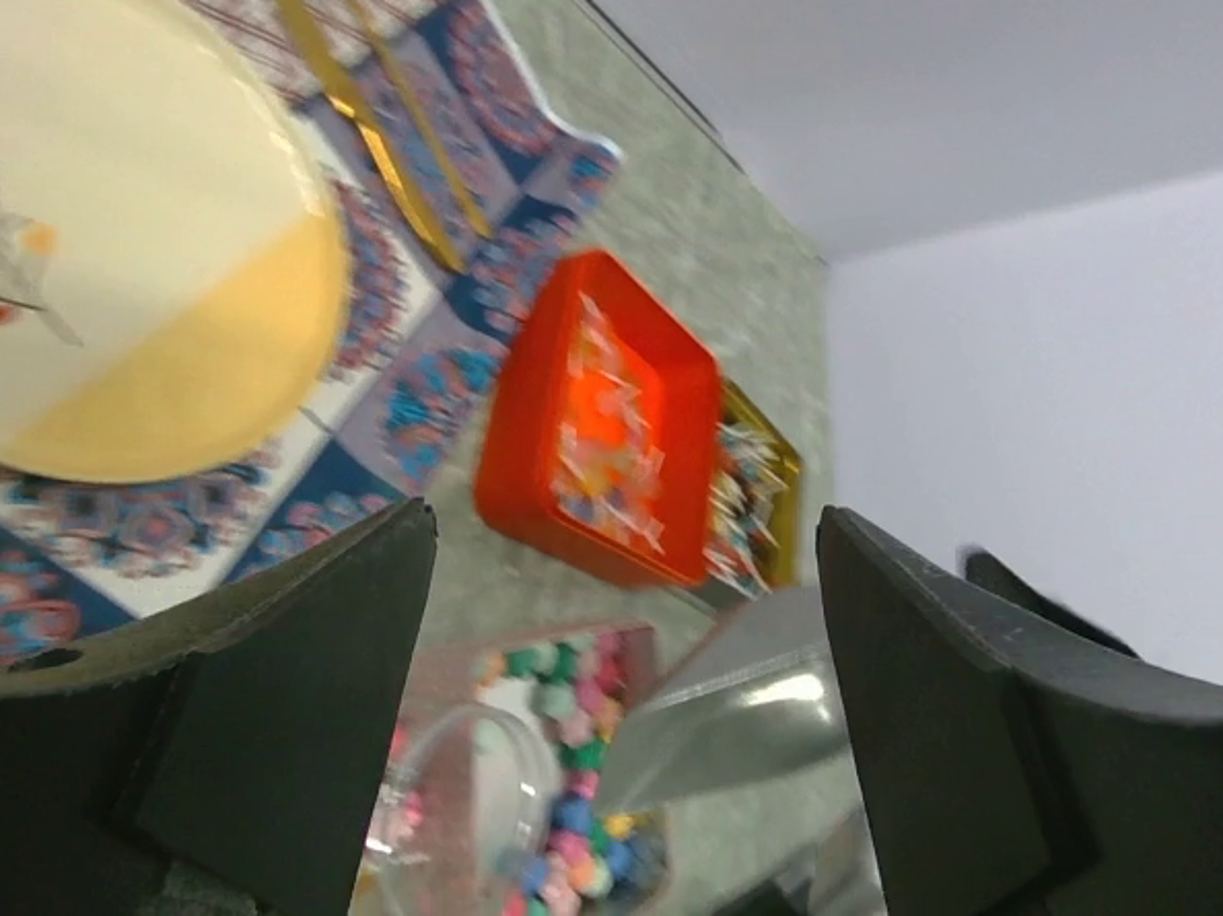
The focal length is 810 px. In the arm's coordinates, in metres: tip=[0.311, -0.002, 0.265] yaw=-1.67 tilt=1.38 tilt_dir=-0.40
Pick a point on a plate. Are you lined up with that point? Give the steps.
Plate: at (176, 256)
Where the gripper would land if lowered vertically: (37, 601)
Offset right in the image ~ 0.013 m
Offset up in the image ~ 0.142 m
Image right, in the arm's axes = (cos(yaw), sin(yaw)) = (cos(-1.67), sin(-1.67)) = (-0.099, -0.995)
Image up, in the arm's axes = (-sin(yaw), cos(yaw)) = (0.995, -0.099)
Move = offset right * image right + offset up * image up = 0.013 * (-0.099, -0.995) + 0.142 * (0.995, -0.099) = (0.140, -0.027) m
Target = tip + move = (0.311, -0.002) + (0.140, -0.027) = (0.451, -0.029) m
Distance to move = sqrt(0.140**2 + (-0.027)**2) = 0.143 m
Lined up (within 0.02 m)? 0.143 >= 0.02, so no
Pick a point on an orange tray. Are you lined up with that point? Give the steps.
Orange tray: at (515, 482)
Where the gripper would land if lowered vertically: (37, 601)
Offset right in the image ~ 0.206 m
Offset up in the image ~ 0.088 m
Image right, in the arm's axes = (cos(yaw), sin(yaw)) = (cos(-1.67), sin(-1.67)) = (-0.099, -0.995)
Image up, in the arm's axes = (-sin(yaw), cos(yaw)) = (0.995, -0.099)
Move = offset right * image right + offset up * image up = 0.206 * (-0.099, -0.995) + 0.088 * (0.995, -0.099) = (0.067, -0.214) m
Target = tip + move = (0.311, -0.002) + (0.067, -0.214) = (0.378, -0.216) m
Distance to move = sqrt(0.067**2 + (-0.214)**2) = 0.224 m
Lined up (within 0.02 m)? 0.224 >= 0.02, so no
